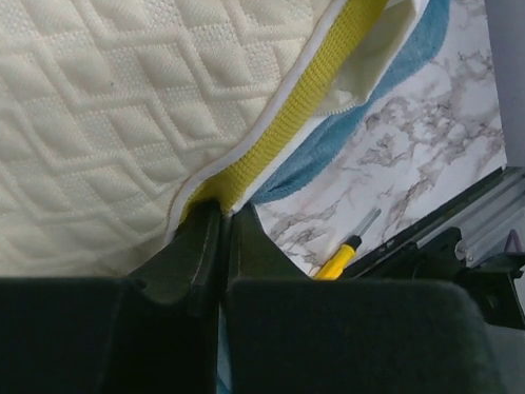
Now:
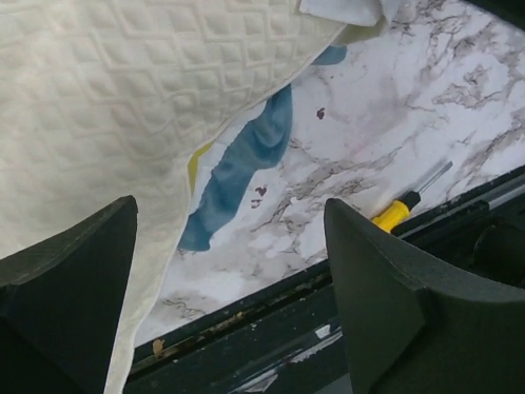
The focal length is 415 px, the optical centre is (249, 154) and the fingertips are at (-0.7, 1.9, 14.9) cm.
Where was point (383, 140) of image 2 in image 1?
[325, 195]
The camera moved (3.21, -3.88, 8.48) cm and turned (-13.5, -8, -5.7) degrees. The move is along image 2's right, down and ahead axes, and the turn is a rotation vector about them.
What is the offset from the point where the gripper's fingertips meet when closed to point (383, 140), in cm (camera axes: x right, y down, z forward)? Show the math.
In image 1: (325, 195)
Lens distortion: small
Without the rotation = (325, 195) rotated by (13.5, 8, 5.7) degrees = (388, 107)
Shift in y = 107 − 140 = -33 px
Pixels from centre = 107 − 154 = -47 px
Depth = (focal length × move down − pixels from centre × move ahead) ÷ shift = (415 × (-3.88) − (-47) × 8.48) ÷ (-33) = (-1610.2 − (-398.56)) ÷ (-33) = -1211.64 ÷ (-33) = 36.7 cm
Right of the camera = (x − centre x) × depth ÷ focal length = (383 − 249) × 36.7 ÷ 415 = 11.9 cm
Down from the camera = (y − centre y) × depth ÷ focal length = (140 − 154) × 36.7 ÷ 415 = -1.2 cm
From the fingertips = (right, down, depth) − fingertips = (11.9, -1.2, 36.7) − (-0.7, 1.9, 14.9) = (12.6, -3.1, 21.8) cm
If I closed now, would that point be between the fingertips? no
